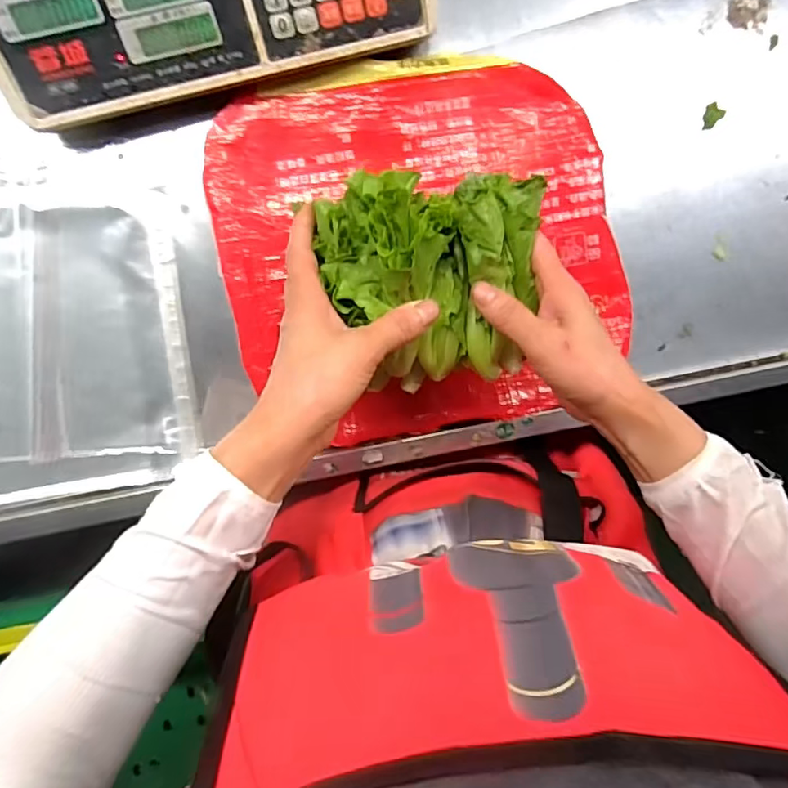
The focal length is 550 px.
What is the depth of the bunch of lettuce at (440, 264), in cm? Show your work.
Opposite edges: (319, 275), (534, 275)
Actual size ≈ 13.8 cm
Size in the image = 534 - 319 = 215 px
Depth = focal length · actual size / size in the image = 550 · 13.8 / 215 = 35.3 cm
